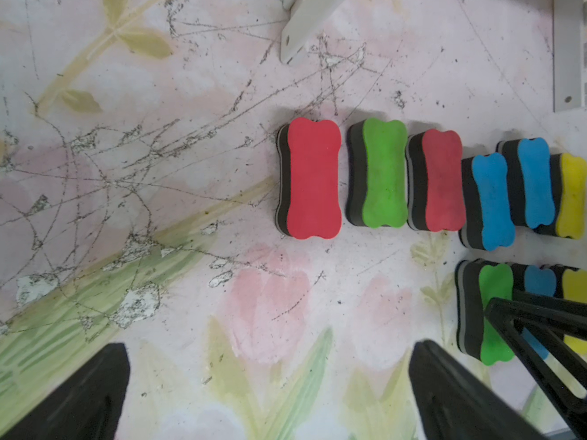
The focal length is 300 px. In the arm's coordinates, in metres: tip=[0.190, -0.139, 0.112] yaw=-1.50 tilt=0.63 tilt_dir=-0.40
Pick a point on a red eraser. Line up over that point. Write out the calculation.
Red eraser: pixel (315, 140)
Going straight down, the gripper lands at: (220, 288)
Offset right in the image ≈ 0.055 m
Offset up in the image ≈ 0.088 m
Image right, in the arm's axes = (cos(yaw), sin(yaw)) = (cos(-1.50), sin(-1.50)) = (0.071, -0.997)
Image up, in the arm's axes = (-sin(yaw), cos(yaw)) = (0.997, 0.071)
Move = offset right · image right + offset up · image up = 0.055 · (0.071, -0.997) + 0.088 · (0.997, 0.071) = (0.092, -0.049) m
New position = tip + move = (0.190, -0.139) + (0.092, -0.049) = (0.282, -0.188) m
Distance to move = √(0.092² + (-0.049)²) = 0.104 m
Already lined up (within 0.02 m)? 0.104 ≥ 0.02, so no
